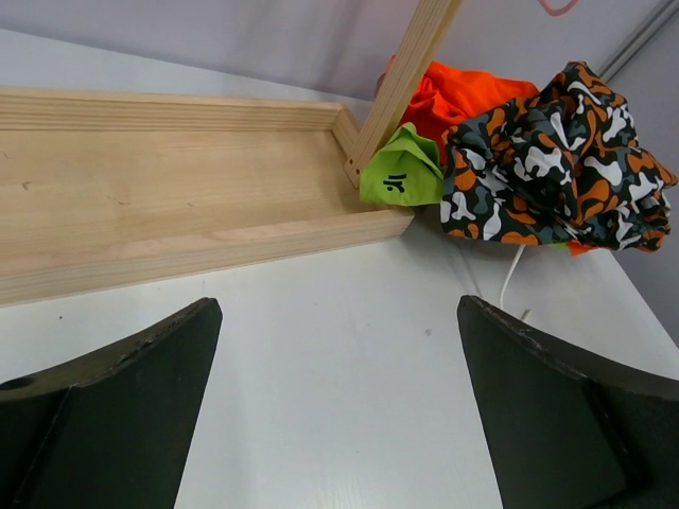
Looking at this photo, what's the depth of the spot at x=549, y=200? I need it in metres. 0.480
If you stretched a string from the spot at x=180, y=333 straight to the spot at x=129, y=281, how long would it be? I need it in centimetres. 30.9
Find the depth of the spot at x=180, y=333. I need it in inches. 4.5
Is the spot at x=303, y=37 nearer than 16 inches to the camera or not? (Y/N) N.
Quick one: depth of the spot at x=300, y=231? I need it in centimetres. 45.2
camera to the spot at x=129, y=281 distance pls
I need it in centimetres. 38.3
